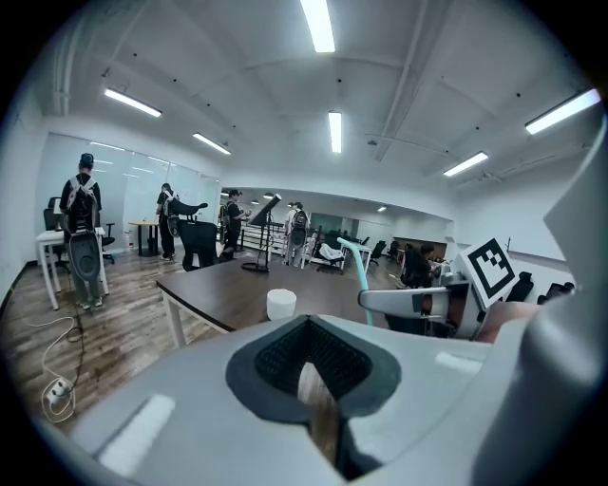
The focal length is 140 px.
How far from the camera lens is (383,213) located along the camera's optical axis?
496.4 centimetres

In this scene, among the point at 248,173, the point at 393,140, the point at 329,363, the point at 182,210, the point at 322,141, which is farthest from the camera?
the point at 248,173

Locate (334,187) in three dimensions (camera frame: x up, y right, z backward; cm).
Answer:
(160.4, 81.4, -382.0)

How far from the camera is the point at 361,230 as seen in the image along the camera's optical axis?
5270 mm

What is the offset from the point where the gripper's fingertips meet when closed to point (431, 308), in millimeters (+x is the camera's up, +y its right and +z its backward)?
(-15, 127, -7)

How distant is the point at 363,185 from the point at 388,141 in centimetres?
132.6

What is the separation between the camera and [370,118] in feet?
7.174

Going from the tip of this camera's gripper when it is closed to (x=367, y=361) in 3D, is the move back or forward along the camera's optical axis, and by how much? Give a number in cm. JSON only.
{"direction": "back", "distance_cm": 6.0}

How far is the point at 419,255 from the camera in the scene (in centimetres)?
222.1

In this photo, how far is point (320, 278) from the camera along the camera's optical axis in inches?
38.11

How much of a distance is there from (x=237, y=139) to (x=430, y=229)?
6.878 meters

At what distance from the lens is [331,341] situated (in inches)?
3.03

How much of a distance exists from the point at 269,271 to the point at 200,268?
101.1 centimetres

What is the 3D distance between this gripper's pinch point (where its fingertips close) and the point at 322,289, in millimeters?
713

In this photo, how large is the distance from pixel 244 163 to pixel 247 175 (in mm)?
431

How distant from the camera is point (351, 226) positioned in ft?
17.098

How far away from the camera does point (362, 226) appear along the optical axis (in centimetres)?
522.4

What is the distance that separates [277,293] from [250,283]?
0.284m

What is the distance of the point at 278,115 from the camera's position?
2.683 meters

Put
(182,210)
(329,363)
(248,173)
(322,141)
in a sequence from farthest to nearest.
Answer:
(248,173)
(322,141)
(182,210)
(329,363)

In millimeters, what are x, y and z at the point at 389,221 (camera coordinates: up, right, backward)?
(873, 3161, -4980)

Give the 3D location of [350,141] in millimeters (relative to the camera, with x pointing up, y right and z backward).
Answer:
(2656, 1141, -3156)

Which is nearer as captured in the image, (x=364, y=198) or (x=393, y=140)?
(x=393, y=140)

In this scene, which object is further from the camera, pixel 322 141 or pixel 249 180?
pixel 249 180

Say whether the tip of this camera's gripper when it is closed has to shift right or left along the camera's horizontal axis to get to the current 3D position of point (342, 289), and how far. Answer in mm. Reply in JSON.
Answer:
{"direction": "right", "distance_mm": 216}

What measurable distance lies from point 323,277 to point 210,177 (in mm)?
5105

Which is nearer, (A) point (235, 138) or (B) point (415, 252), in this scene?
(B) point (415, 252)
